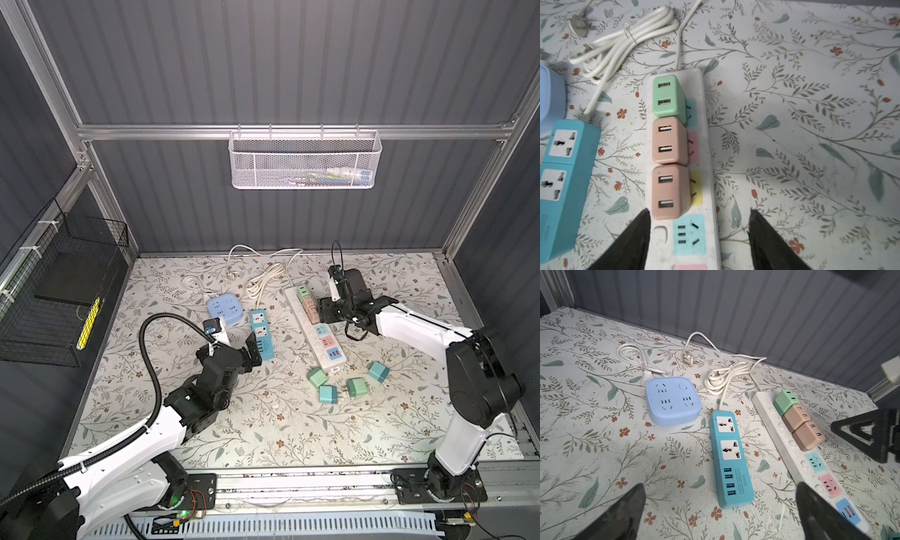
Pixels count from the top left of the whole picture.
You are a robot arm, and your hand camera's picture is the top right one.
Query: If I drew a straight line from pixel (875, 70) to the seated tan plug at (670, 191), how long would it be?
Options: 30 centimetres | 50 centimetres | 139 centimetres | 83 centimetres
Result: 30 centimetres
Query: Tell me the distance from the viewpoint to pixel (875, 70).
Options: 4 centimetres | 23 centimetres | 7 centimetres | 13 centimetres
Result: 23 centimetres
Query: What's the length of the vector from pixel (766, 194) to pixel (638, 236)?
Options: 16 centimetres | 8 centimetres | 32 centimetres
Result: 16 centimetres
